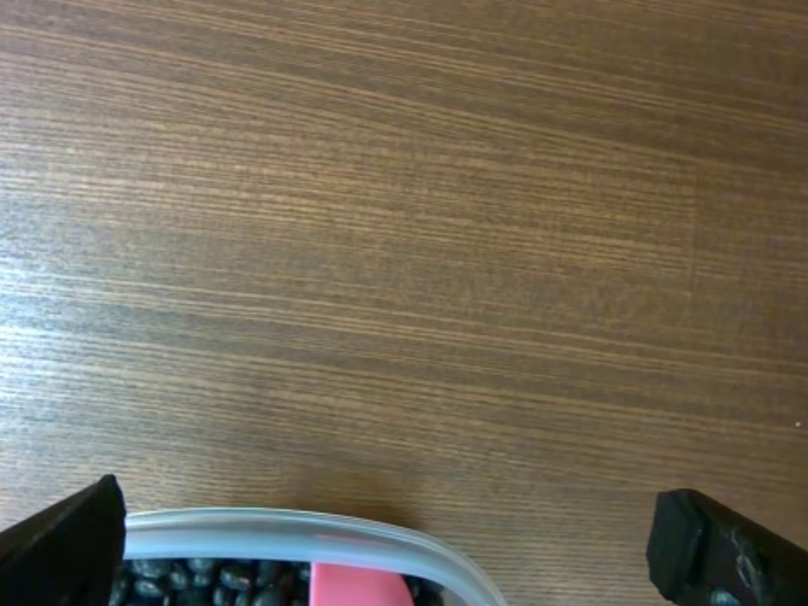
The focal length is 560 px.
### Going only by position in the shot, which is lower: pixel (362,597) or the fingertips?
pixel (362,597)

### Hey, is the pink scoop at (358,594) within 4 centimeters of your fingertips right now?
nope

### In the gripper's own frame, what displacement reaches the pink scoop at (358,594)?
1.2 centimeters to the left; 8.1 centimeters down; 4.8 centimeters forward

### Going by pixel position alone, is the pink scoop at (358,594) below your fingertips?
yep

